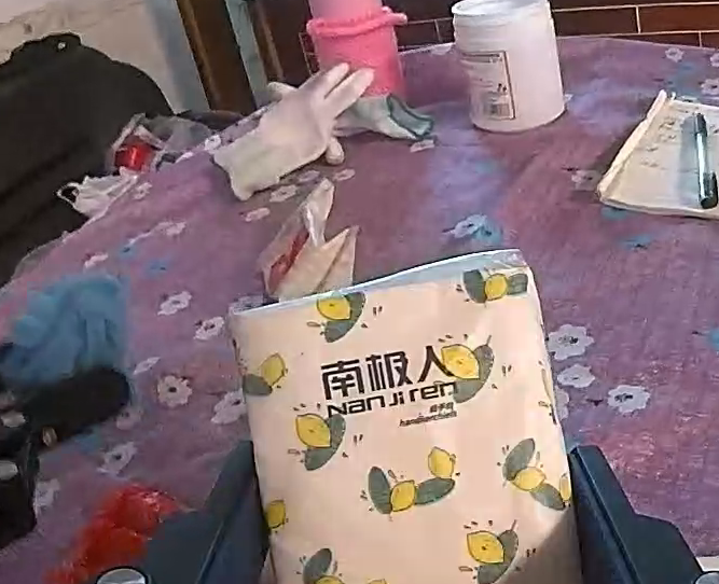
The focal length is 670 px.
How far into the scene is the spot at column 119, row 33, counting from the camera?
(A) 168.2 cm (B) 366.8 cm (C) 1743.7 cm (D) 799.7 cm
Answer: (A) 168.2 cm
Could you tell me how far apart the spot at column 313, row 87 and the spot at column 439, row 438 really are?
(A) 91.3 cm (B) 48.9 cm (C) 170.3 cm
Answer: (B) 48.9 cm
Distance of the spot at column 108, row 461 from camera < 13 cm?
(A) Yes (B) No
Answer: (B) No
